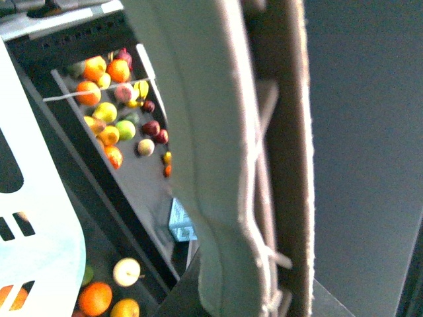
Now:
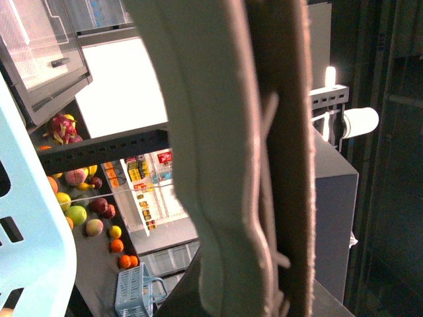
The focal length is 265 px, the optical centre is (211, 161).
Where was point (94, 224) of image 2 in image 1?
[146, 143]
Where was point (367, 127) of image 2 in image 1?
out of view
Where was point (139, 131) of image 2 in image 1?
out of view
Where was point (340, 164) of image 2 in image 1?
out of view
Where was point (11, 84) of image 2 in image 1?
out of view
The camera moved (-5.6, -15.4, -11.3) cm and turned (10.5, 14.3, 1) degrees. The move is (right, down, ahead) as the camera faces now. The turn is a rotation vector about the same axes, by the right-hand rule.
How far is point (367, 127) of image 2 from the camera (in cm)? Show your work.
In image 1: out of view, so can't triangulate
Depth by eye ≈ 74.9 cm
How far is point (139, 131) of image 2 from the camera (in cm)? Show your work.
In image 1: out of view, so can't triangulate
Depth by eye ≈ 62.7 cm
